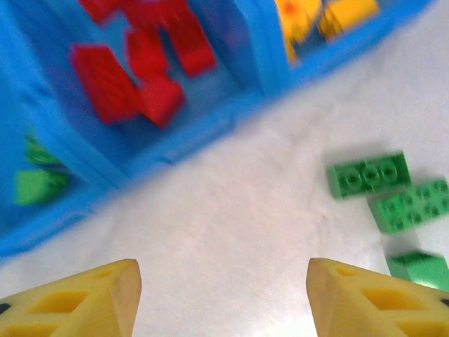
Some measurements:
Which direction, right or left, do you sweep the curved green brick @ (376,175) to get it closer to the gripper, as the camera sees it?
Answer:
Left.
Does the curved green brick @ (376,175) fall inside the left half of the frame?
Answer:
No.
